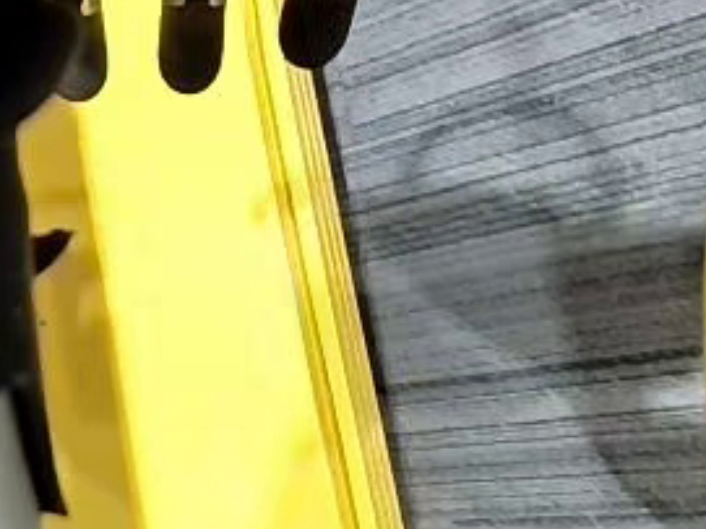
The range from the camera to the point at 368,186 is 62.4 cm.
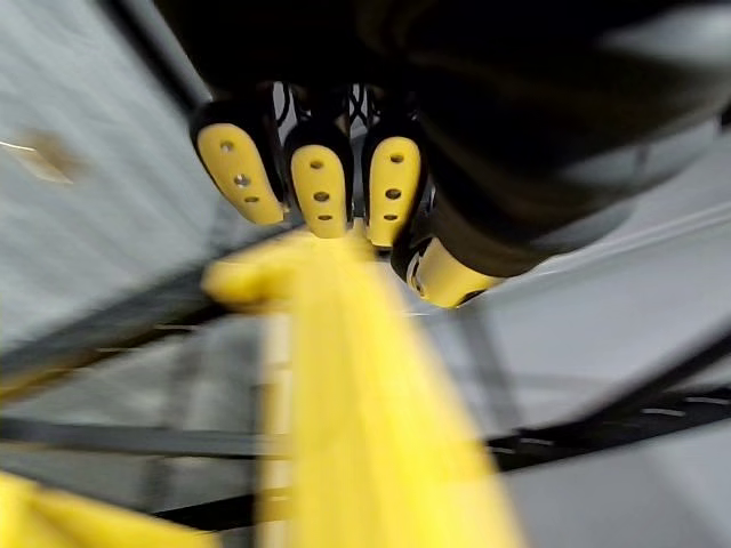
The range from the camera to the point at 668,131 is 4.7 cm.
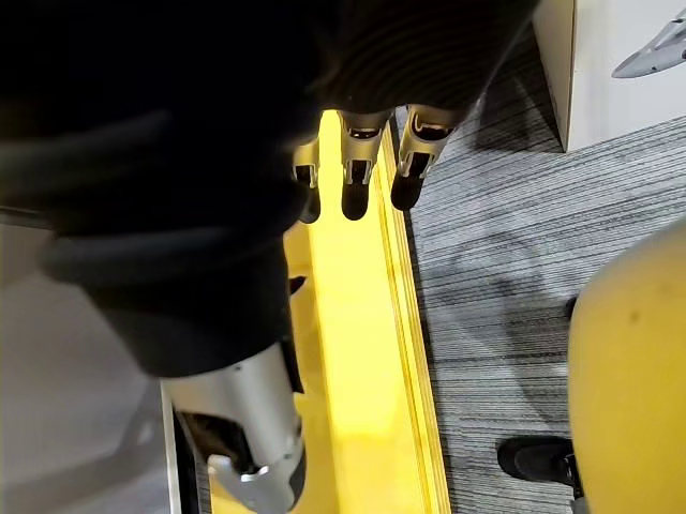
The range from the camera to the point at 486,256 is 54.5 cm.
